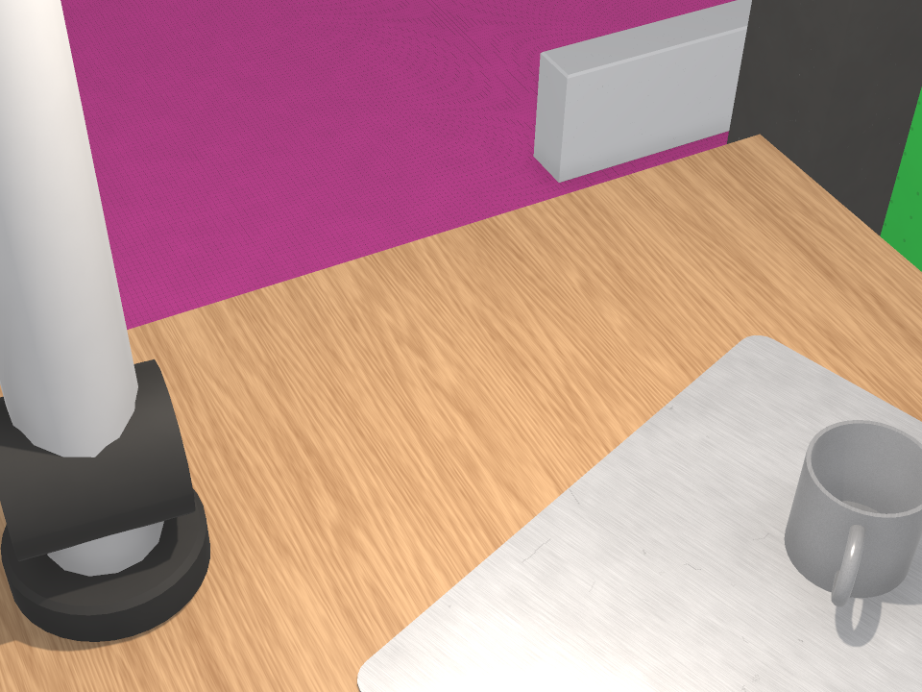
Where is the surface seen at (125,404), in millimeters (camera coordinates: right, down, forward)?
(-192, 33, 820)

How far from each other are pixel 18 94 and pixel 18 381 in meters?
0.174

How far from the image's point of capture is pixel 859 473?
3.134 feet

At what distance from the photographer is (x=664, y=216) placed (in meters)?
1.214

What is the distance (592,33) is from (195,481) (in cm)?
210.0

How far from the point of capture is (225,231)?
2404 mm

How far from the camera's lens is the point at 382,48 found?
284.2 cm

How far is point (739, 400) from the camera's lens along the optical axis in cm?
105.0

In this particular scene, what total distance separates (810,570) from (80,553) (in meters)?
0.460

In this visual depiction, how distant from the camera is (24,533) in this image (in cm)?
81.4

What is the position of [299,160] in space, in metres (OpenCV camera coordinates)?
(-0.289, -0.331, 2.556)

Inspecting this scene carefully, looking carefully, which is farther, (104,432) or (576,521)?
(576,521)

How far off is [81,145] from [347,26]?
2.240 metres

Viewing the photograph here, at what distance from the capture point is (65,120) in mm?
713

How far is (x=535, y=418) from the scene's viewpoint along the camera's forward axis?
1.035 metres

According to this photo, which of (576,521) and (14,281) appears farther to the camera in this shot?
(576,521)

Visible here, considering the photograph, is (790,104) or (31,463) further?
(790,104)

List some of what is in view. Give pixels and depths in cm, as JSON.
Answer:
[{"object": "mug", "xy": [847, 532], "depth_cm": 88.3}]
